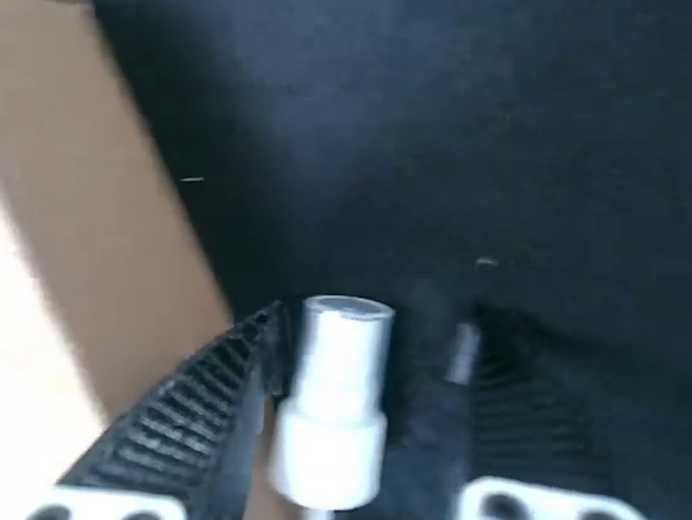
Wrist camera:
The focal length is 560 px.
Length of the straight line joining the surface at (357, 417) and the surface at (519, 112)? (in centimeters) Tell me briefly.
About 7.1 centimetres.

Determine the distance from the surface at (576, 204) to the surface at (84, 52). (in centimeters) Tell me briefly.
Estimated: 11.2 centimetres.

Estimate depth: the surface at (576, 204). (in centimeters) Tell me briefly.
Looks like 10.6 centimetres.

what is distance between the surface at (504, 75) and the surface at (678, 360)
(in centimeters) Tell me briefly.
Looks like 6.2 centimetres.

Guess how far the surface at (504, 75) is from the lens. (in centimeters) Tell me briefly.
10.4 centimetres.

Is the surface at (519, 112) or the surface at (357, 417) the nearer one? Tell me briefly.
The surface at (519, 112) is closer.

